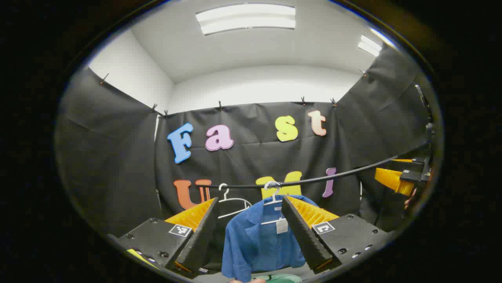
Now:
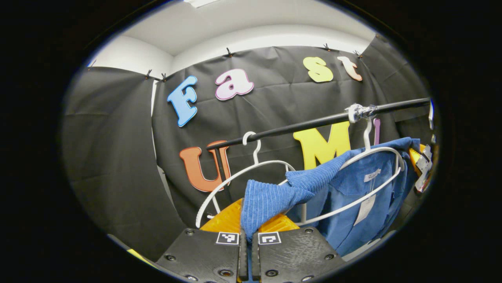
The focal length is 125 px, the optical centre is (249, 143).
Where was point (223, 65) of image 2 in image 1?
[214, 118]
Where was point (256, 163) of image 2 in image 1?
[225, 199]
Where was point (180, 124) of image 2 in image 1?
[176, 161]
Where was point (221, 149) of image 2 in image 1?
[205, 188]
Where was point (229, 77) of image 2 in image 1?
[216, 131]
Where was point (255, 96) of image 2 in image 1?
[233, 151]
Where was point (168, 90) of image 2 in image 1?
[169, 129]
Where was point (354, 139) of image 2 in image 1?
[305, 185]
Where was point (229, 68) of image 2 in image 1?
[218, 122]
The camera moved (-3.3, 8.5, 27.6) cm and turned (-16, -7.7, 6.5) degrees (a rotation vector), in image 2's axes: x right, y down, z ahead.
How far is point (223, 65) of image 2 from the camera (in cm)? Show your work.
Match in image 1: (214, 118)
Lens distortion: too large to triangulate
Depth: about 62.0 cm
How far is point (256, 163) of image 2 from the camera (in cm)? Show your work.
Match in image 1: (225, 199)
Lens distortion: too large to triangulate
Depth: about 28.8 cm
